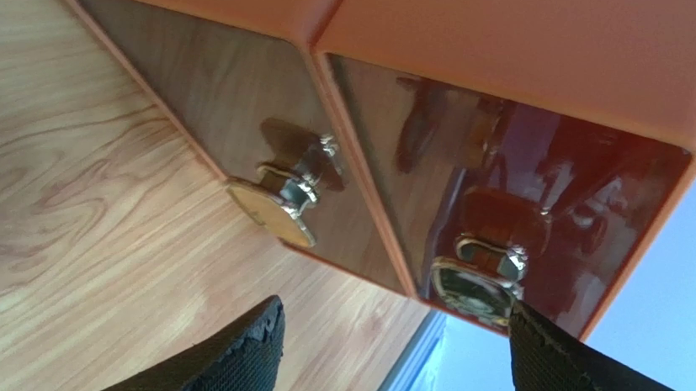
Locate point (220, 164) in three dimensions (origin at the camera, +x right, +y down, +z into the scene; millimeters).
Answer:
(-44, -11, 197)

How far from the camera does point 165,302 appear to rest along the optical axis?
21.5 cm

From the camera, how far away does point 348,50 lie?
10.4 cm

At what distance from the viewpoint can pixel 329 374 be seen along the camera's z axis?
0.405 m

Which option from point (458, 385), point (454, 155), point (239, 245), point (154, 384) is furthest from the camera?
point (458, 385)

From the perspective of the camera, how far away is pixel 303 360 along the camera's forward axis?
0.353 m

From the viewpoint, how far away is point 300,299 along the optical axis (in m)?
0.322

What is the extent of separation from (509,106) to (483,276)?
6.3cm

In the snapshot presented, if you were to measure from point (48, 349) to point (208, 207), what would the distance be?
0.075 m

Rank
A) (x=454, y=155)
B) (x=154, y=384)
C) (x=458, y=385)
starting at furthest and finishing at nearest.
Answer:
1. (x=458, y=385)
2. (x=454, y=155)
3. (x=154, y=384)

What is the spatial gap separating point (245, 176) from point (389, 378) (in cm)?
44.2

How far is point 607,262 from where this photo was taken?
0.121 m

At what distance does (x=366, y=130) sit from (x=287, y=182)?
0.050 meters

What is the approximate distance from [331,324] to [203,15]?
290 mm

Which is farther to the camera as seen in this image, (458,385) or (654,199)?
(458,385)

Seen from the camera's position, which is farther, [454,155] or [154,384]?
[454,155]

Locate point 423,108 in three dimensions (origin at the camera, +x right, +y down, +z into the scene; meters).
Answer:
(0.015, -0.017, 0.107)

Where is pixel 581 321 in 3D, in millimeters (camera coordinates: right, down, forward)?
(70, 38, 156)

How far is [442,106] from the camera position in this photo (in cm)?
10.3

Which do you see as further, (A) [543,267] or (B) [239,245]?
(B) [239,245]

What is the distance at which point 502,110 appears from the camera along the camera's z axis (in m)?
0.095

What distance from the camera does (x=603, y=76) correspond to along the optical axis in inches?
3.42

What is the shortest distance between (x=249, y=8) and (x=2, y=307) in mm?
109
